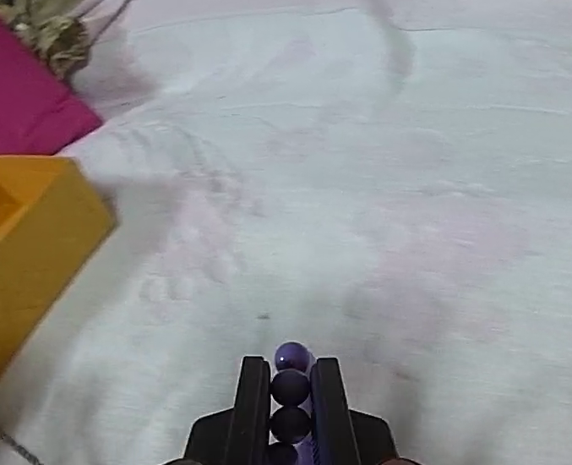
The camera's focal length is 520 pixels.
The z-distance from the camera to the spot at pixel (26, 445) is 24.6 cm.
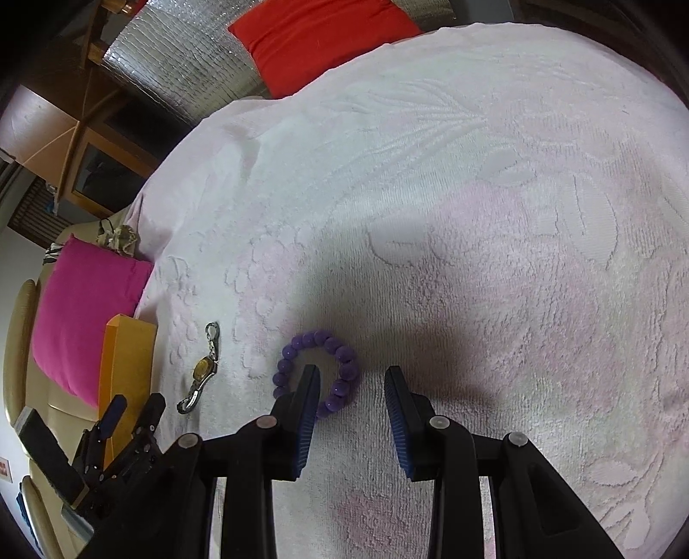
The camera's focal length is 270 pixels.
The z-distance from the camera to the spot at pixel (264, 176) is 26.9 cm.
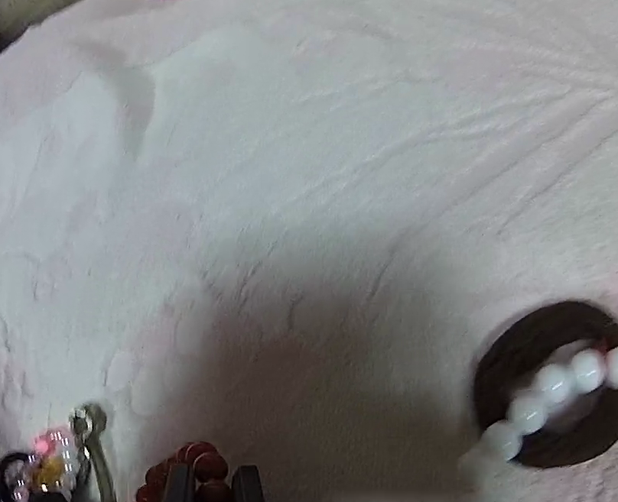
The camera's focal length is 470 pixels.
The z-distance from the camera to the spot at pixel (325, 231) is 16.9 cm.
